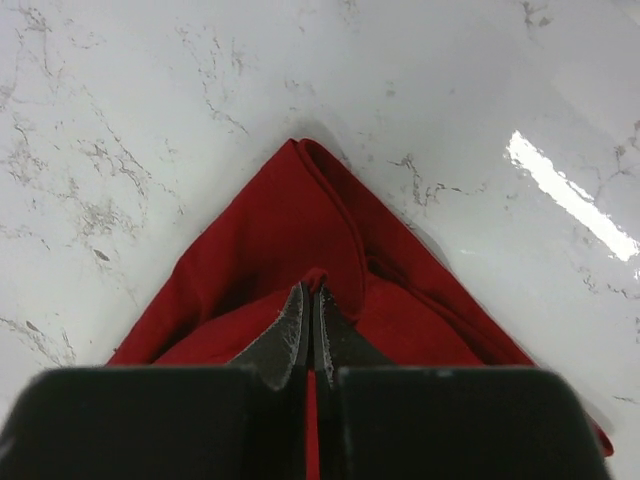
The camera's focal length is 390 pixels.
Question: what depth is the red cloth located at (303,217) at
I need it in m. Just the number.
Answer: 0.191

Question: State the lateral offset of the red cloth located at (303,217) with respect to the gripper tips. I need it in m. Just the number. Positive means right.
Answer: -0.005

